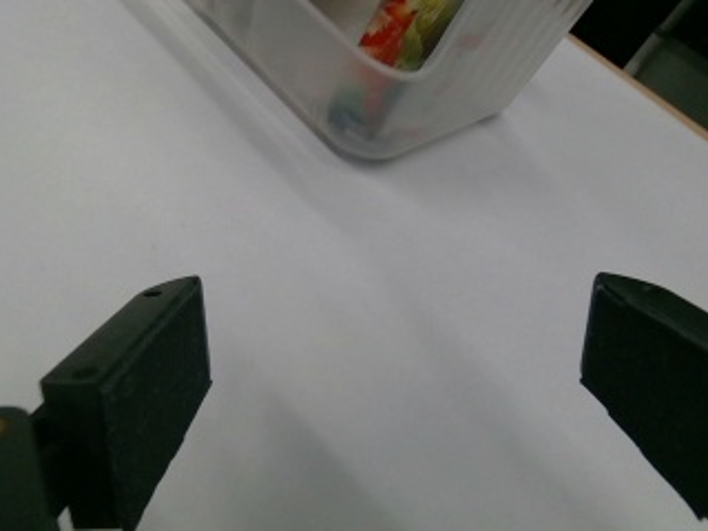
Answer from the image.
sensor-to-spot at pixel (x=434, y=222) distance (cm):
20.9
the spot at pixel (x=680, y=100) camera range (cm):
143.6
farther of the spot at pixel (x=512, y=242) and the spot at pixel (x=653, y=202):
spot at pixel (x=653, y=202)
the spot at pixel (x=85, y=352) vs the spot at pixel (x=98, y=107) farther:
spot at pixel (x=98, y=107)
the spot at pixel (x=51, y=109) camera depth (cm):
18.2
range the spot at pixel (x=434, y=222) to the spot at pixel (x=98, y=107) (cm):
14.4
